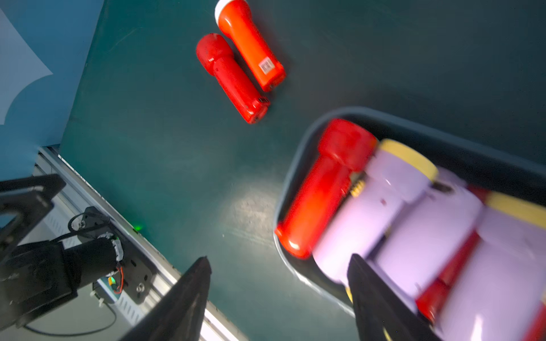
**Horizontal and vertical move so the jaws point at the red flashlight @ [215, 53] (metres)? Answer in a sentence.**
Correction is 0.077 m to the left and 0.094 m up.

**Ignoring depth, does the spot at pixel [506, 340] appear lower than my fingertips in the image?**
Yes.

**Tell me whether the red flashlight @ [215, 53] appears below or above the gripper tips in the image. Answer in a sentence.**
In the image, the red flashlight @ [215, 53] is above the gripper tips.

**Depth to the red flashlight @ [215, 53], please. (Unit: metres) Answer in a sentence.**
It's roughly 0.249 m from the lens.

